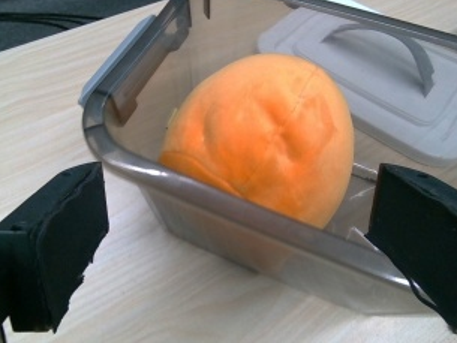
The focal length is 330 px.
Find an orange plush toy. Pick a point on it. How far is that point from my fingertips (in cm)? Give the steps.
Where the fingertips would meet: pixel (239, 181), depth: about 11.2 cm
Orange plush toy: pixel (259, 137), depth: about 18.2 cm
Ahead = object depth - fingertip depth = 18.2 - 11.2 = 7.0 cm
Right of the fingertips: about 1.8 cm
Down from the fingertips: about -2.1 cm
Total distance = sqrt(ahead^2 + right^2 + down^2) = sqrt(7.0^2 + 1.8^2 + (-2.1)^2) = 7.5 cm
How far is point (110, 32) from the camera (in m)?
0.387
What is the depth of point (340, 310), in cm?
23.5
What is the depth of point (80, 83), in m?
0.342
